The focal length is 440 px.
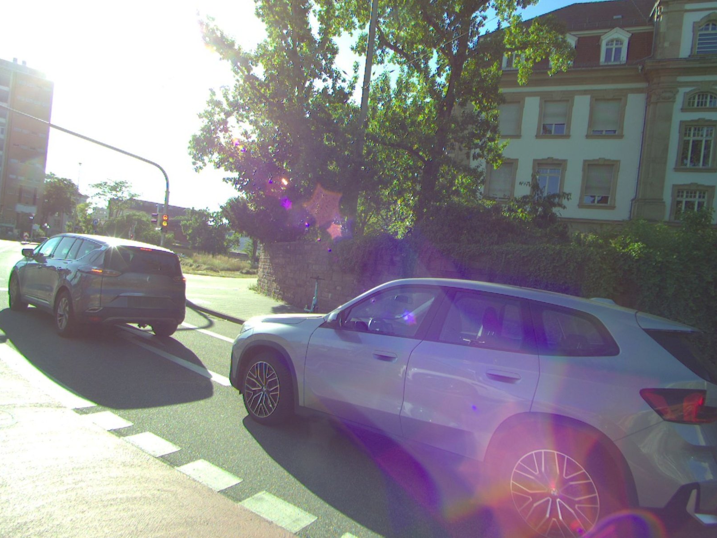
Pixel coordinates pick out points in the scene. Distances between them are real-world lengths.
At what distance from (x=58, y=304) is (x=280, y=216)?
41.8 feet

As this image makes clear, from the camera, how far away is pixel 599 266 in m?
8.99

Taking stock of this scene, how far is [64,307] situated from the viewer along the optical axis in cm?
707

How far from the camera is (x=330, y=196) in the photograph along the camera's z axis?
14.8m

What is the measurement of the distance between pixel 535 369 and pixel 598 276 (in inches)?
280

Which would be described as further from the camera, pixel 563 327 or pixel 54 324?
pixel 54 324

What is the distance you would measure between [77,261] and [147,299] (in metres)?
1.29

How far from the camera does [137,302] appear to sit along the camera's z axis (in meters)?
7.15

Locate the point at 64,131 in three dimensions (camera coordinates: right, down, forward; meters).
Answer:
(-10.96, -4.92, 16.40)

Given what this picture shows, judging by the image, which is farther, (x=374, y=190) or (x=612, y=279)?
(x=374, y=190)

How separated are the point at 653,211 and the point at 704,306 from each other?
22.1 meters

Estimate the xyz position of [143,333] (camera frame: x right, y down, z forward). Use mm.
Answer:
(-4142, 1187, 8409)

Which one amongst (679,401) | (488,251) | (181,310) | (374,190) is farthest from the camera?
(374,190)

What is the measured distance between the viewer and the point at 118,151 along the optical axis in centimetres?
1814

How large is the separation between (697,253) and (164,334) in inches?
387

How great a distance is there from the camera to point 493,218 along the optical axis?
11411 millimetres

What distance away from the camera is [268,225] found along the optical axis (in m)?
19.3

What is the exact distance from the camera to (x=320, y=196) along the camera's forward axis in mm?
16651

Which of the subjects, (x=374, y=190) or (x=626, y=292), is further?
(x=374, y=190)

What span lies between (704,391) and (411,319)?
296cm

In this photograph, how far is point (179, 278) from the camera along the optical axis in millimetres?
7737

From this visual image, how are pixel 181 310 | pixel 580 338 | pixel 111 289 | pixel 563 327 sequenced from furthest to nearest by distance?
pixel 181 310 > pixel 111 289 > pixel 563 327 > pixel 580 338

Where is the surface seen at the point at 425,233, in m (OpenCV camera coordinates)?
(1.86, -0.94, 12.39)
